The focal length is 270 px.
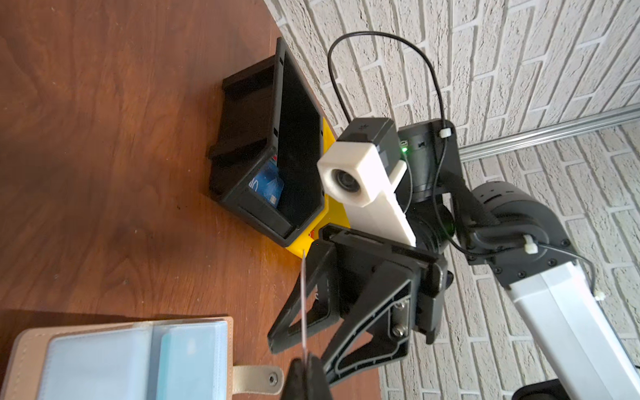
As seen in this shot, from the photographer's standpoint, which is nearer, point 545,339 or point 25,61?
point 25,61

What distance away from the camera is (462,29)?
0.587 metres

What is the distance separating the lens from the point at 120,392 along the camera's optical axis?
0.513ft

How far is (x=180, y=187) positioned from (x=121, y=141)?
0.055 meters

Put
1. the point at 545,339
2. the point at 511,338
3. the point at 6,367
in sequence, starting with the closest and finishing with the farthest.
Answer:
the point at 6,367 → the point at 545,339 → the point at 511,338

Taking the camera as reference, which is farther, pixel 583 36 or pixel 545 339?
pixel 583 36

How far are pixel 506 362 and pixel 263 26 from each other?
0.894 m

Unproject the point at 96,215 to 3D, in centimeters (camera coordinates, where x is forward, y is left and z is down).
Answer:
(16.6, 14.1, 0.9)

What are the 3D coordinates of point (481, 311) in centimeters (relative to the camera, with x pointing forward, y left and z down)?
(76.0, -43.9, 28.6)

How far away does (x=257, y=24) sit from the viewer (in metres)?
0.438

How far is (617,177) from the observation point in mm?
769

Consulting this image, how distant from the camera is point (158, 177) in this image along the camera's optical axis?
21.3 cm

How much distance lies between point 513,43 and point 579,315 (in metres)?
0.572

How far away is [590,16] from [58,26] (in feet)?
2.779

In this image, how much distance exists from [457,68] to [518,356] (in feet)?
2.220

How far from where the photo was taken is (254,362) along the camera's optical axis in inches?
11.05

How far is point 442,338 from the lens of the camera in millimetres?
774

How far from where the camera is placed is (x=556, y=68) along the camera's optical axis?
678mm

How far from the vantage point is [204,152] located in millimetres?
267

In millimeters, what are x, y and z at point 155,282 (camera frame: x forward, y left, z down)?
(195, 121, 57)

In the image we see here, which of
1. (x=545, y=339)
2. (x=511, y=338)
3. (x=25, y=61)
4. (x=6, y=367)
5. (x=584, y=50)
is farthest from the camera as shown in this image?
(x=511, y=338)

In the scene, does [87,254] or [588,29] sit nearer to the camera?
[87,254]
